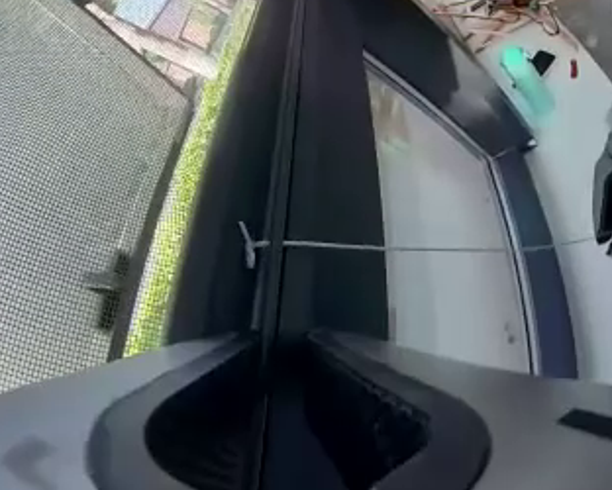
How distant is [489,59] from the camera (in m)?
0.739

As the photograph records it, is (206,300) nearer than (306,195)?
Yes

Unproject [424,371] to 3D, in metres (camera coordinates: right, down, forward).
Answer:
(0.031, 0.034, 0.076)

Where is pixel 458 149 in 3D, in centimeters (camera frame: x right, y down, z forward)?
(33.3, -19.5, 59.0)

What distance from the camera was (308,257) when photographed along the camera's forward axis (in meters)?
0.132

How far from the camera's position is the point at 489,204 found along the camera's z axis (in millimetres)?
629

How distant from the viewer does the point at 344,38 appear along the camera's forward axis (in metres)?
0.207

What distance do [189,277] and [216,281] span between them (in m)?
0.011

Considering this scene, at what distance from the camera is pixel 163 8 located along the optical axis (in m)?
0.344

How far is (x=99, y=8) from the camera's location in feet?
1.052

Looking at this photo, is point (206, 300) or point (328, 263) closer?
point (206, 300)

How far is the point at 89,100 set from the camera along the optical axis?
37.1 centimetres

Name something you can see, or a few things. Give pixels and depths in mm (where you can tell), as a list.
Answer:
- thin pull cord [428, 247]
- bar [301, 142]: 142 mm

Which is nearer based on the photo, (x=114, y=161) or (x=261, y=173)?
(x=261, y=173)

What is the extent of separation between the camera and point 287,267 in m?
0.125

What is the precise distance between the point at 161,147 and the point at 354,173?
1.496ft

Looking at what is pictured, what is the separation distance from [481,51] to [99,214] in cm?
112.1

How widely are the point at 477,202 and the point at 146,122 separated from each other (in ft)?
2.254
